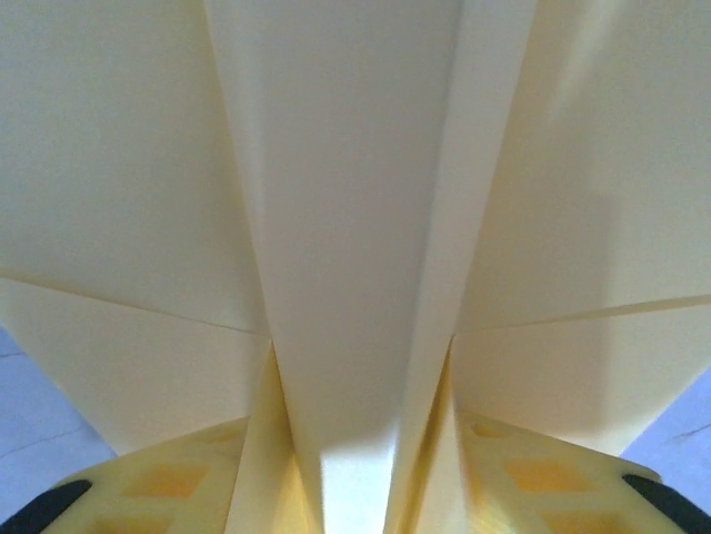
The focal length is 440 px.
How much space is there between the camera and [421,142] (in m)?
0.065

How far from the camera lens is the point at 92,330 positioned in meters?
0.094

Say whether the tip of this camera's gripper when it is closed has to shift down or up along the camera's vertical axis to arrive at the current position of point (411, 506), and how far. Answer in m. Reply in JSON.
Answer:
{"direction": "down", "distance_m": 0.019}

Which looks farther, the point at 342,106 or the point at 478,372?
the point at 478,372

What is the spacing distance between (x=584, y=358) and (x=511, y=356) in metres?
0.017

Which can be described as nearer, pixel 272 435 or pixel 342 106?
pixel 342 106

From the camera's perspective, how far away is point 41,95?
0.251 ft

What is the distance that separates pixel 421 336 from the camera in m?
0.080

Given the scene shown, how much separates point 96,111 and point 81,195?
16 millimetres

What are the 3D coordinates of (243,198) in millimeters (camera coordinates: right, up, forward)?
(-20, 13, 81)

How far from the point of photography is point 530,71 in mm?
74

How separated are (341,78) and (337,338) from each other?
4.3 cm

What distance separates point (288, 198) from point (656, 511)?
67 mm

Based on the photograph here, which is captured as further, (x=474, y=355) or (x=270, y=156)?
(x=474, y=355)

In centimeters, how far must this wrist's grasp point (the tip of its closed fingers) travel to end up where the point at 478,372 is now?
3.0

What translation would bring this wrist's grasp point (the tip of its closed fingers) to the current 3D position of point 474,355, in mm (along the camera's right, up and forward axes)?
(26, 16, 2)

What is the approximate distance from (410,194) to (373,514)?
0.237ft

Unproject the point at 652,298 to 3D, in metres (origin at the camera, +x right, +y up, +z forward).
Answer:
(0.066, -0.007, 0.094)

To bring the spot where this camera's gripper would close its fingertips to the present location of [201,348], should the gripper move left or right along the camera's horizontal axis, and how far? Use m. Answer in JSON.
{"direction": "left", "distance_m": 0.032}

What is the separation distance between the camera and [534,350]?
9.6 centimetres

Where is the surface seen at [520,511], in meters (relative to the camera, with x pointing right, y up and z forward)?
(0.022, -0.031, 0.056)

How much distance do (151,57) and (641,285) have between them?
0.107 m

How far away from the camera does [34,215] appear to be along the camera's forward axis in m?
0.085

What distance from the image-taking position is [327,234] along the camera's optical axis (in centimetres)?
7.0

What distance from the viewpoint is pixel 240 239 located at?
8.5 centimetres
